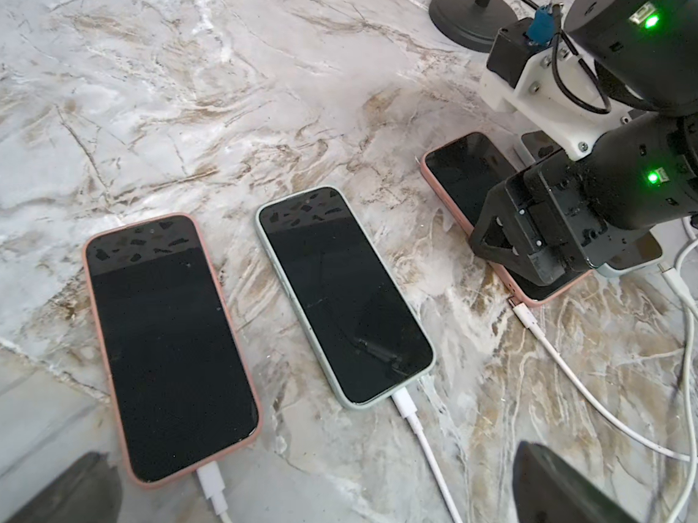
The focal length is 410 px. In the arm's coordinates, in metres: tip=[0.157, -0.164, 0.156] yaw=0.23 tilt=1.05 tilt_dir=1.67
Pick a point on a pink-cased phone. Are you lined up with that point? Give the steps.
Pink-cased phone: pixel (255, 433)
Spot straight below the gripper: (255, 494)
Gap right in the picture ≈ -0.003 m
Gap up in the picture ≈ 0.026 m
Picture right, in the arm's axes = (cos(yaw), sin(yaw)) = (cos(0.23), sin(0.23)) = (0.974, 0.228)
Picture up, in the arm's axes = (-sin(yaw), cos(yaw)) = (-0.228, 0.974)
Move = gap right × picture right + gap up × picture up = -0.003 × (0.974, 0.228) + 0.026 × (-0.228, 0.974) = (-0.009, 0.025) m
New position = tip + move = (0.157, -0.164) + (-0.009, 0.025) = (0.148, -0.139) m
Distance to move = √((-0.009)² + 0.025²) = 0.027 m
Lined up (within 0.02 m)? 0.027 ≥ 0.02, so no
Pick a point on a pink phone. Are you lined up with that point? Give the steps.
Pink phone: pixel (463, 168)
Spot straight below the gripper: (255, 494)
Gap right in the picture ≈ 0.159 m
Gap up in the picture ≈ 0.225 m
Picture right, in the arm's axes = (cos(yaw), sin(yaw)) = (cos(0.23), sin(0.23)) = (0.974, 0.228)
Picture up, in the arm's axes = (-sin(yaw), cos(yaw)) = (-0.228, 0.974)
Move = gap right × picture right + gap up × picture up = 0.159 × (0.974, 0.228) + 0.225 × (-0.228, 0.974) = (0.104, 0.255) m
New position = tip + move = (0.157, -0.164) + (0.104, 0.255) = (0.261, 0.091) m
Distance to move = √(0.104² + 0.255²) = 0.275 m
Lined up (within 0.02 m)? 0.275 ≥ 0.02, so no
